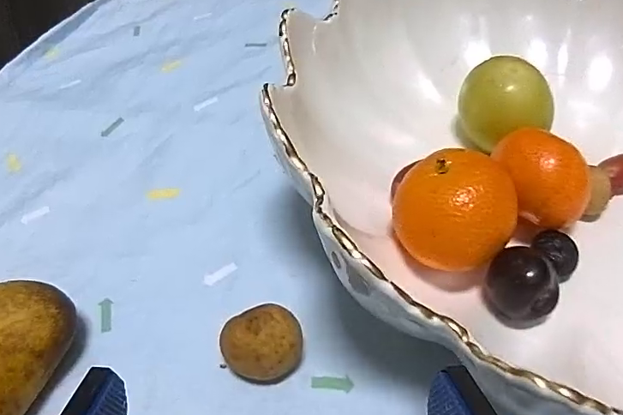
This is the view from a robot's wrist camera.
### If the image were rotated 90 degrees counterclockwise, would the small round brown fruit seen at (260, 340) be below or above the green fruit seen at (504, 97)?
below

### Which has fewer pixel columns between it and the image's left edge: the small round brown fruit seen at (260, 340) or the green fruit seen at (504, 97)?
the small round brown fruit

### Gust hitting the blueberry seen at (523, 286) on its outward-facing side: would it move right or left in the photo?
left

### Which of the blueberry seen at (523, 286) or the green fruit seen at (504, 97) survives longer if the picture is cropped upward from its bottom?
the green fruit

